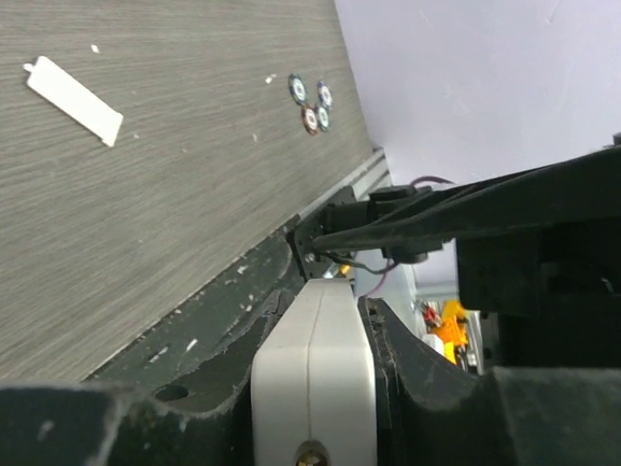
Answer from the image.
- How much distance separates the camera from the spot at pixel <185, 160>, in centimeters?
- ~39.5 centimeters
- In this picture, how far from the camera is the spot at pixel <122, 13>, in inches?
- ~14.0 inches
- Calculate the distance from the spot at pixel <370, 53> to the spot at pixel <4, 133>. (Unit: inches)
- ~25.4 inches
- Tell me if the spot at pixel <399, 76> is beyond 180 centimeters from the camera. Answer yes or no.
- no
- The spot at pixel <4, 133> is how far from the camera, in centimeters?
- ~26.9 centimeters
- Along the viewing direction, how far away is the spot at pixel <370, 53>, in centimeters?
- ~79.5 centimeters
